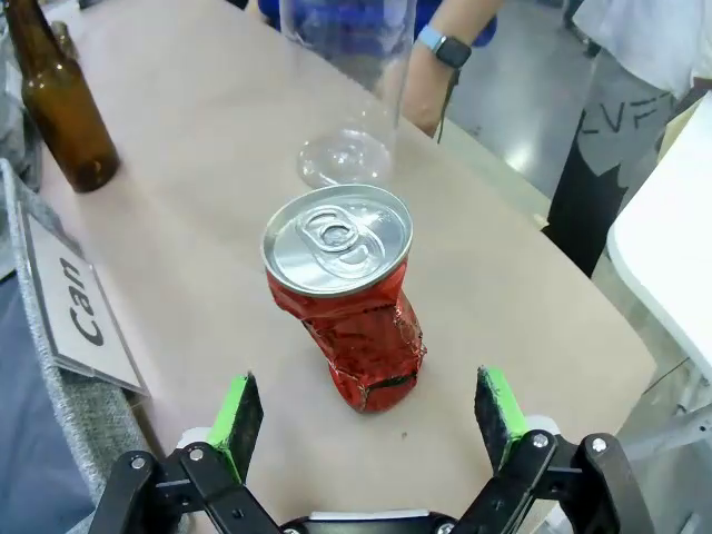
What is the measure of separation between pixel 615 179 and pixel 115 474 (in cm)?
120.5

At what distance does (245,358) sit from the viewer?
0.757ft

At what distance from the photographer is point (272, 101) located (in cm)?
36.3

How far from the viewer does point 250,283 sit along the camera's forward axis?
10.14 inches

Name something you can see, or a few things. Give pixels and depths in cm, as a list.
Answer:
- worktop (189, 132): 33.7 cm

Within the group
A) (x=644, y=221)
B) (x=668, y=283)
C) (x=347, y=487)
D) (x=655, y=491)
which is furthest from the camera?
(x=655, y=491)

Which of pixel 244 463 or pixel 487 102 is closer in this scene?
pixel 244 463

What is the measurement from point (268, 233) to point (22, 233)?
16.5 cm

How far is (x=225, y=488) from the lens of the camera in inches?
3.10

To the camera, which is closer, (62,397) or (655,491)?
(62,397)

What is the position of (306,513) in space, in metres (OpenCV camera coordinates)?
(-0.027, 0.126, 0.186)

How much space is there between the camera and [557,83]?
79.87 inches

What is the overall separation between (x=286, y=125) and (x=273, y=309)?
0.184 metres

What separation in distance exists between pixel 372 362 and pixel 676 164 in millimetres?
484

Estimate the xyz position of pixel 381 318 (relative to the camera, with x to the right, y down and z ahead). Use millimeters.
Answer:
(8, 16, 141)

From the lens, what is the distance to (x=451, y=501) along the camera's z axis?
0.191 metres

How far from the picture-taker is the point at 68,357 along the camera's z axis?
14.9cm

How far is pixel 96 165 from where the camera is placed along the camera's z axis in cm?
28.4
